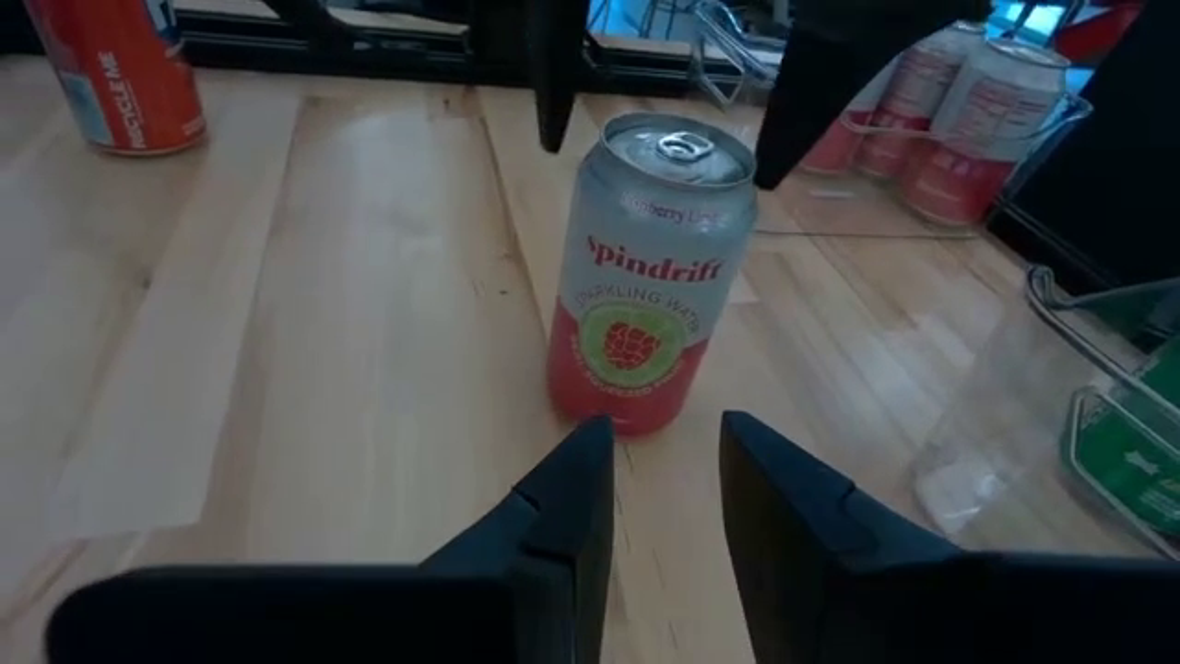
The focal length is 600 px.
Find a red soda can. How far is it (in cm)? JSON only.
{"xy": [1005, 93], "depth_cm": 40.2}
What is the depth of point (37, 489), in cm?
20.6
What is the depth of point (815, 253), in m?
0.412
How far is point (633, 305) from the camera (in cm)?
21.8
